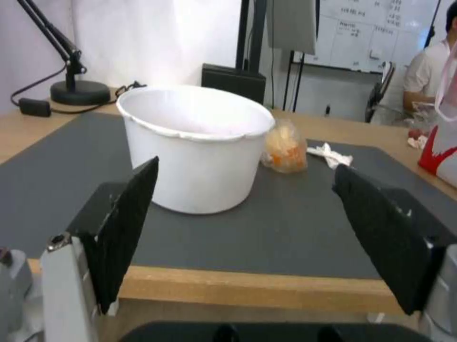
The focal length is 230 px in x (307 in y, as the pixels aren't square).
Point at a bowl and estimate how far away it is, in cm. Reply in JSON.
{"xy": [195, 147], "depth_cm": 25.8}
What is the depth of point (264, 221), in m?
0.318
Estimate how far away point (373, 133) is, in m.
0.772
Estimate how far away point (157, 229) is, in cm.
27.8
